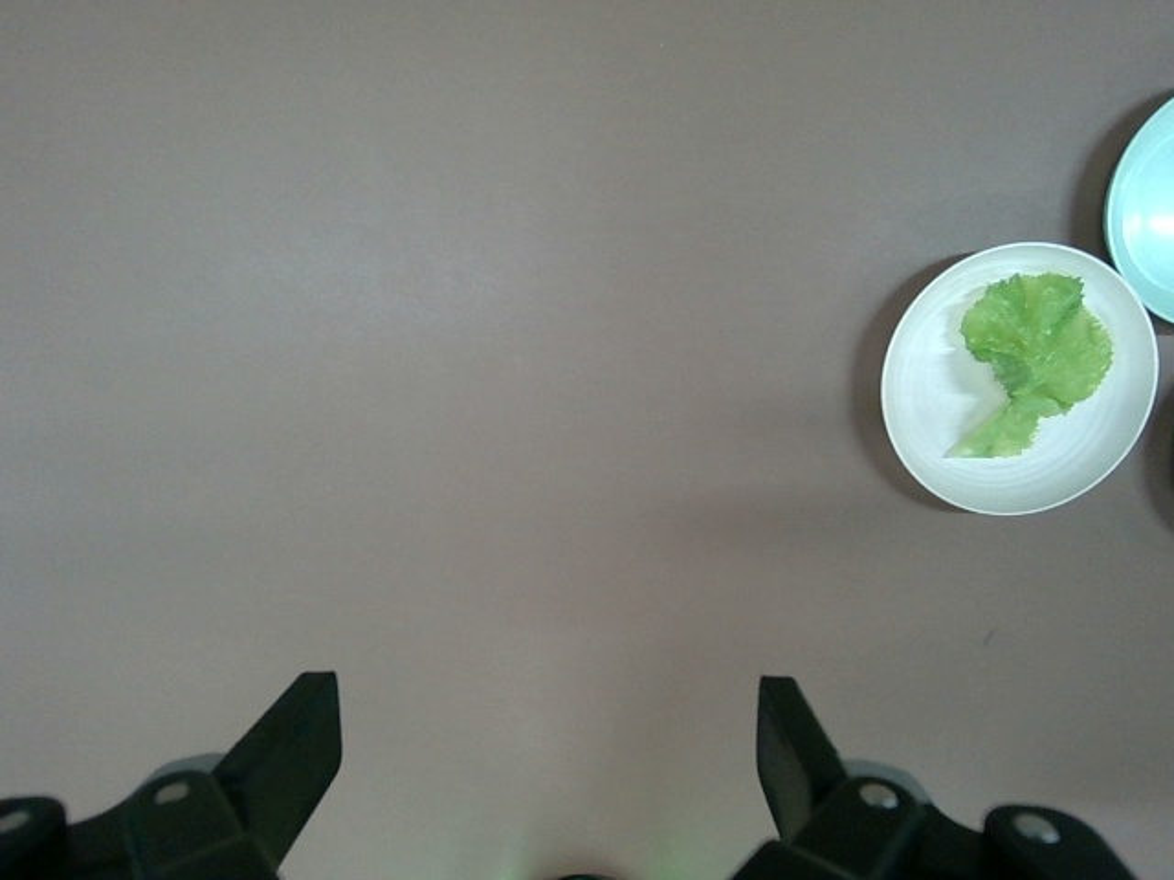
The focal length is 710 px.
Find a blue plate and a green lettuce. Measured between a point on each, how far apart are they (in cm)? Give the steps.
Blue plate: at (1140, 209), depth ≈ 57.5 cm
Green lettuce: at (1030, 325), depth ≈ 58.7 cm
Offset across the image ≈ 12.4 cm
Depth offset = 58.7 - 57.5 = 1.2 cm
Straight-line distance = √(offset across the image² + depth offset²) = √(12.4² + 1.2²) = 12.5 cm
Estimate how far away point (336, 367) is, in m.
0.621
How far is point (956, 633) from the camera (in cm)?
65.0
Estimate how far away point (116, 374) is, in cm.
62.6
